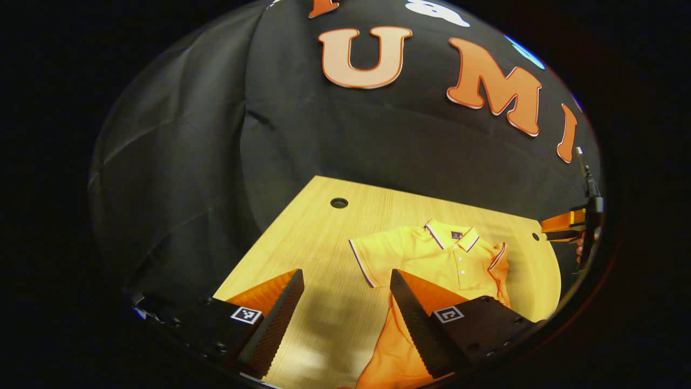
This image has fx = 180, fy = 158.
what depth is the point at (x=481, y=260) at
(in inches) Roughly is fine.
14 in
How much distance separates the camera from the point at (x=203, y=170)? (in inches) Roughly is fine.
19 in
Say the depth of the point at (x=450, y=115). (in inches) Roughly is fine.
16 in
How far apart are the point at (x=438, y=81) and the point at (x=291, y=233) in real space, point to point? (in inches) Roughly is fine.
27 in
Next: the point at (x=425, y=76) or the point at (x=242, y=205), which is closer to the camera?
the point at (x=425, y=76)
